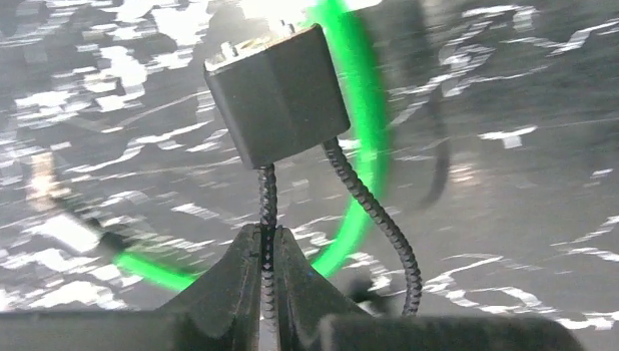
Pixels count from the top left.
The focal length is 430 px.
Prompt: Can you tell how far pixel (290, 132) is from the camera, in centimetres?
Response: 11.8 cm

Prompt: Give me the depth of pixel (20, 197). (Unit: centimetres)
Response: 34.7 cm

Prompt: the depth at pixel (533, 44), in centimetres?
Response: 16.0 cm

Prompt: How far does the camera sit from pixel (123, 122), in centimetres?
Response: 25.6 cm

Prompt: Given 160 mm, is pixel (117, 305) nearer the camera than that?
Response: no

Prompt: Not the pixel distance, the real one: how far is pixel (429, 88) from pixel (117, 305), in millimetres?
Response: 332 mm

